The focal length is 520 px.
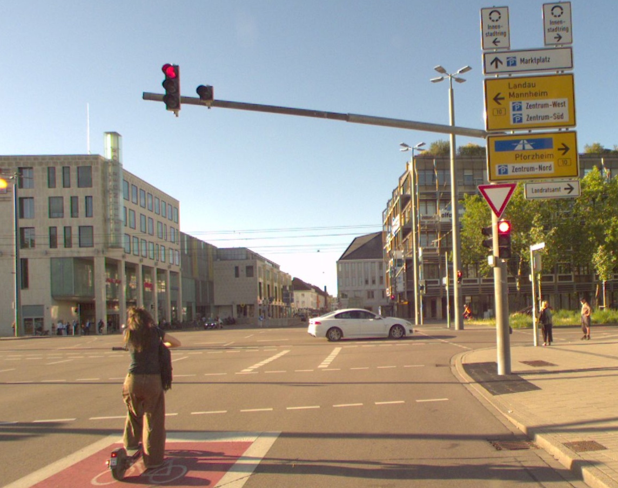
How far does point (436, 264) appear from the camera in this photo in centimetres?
6563

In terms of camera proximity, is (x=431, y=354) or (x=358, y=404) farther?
(x=431, y=354)

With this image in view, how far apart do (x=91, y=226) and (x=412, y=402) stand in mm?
64447

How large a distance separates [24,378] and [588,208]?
59418 millimetres

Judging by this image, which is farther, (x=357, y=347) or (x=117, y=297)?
(x=117, y=297)

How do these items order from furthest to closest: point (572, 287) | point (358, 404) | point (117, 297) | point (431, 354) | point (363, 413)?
point (117, 297) > point (572, 287) > point (431, 354) > point (358, 404) > point (363, 413)

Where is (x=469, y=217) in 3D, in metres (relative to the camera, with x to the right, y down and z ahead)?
(17.44, -2.77, 55.00)

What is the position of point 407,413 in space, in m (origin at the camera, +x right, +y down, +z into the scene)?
(1.43, 2.39, 7.18)

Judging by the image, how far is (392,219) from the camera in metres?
77.0

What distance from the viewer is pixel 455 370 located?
1187cm

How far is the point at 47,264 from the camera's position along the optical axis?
66.0 metres

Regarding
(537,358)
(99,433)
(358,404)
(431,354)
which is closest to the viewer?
(99,433)

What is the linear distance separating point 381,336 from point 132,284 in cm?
5661

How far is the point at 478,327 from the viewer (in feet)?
93.6

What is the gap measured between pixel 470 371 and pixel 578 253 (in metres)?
50.8

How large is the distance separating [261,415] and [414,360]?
7.52 metres

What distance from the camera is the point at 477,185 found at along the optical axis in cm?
1121

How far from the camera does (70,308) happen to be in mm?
69977

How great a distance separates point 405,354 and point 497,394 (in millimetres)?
7779

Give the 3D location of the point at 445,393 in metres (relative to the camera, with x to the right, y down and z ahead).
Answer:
(2.39, 2.54, 8.58)

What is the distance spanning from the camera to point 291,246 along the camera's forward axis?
34528 mm

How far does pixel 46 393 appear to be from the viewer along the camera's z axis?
10.4m

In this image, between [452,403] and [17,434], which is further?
[452,403]
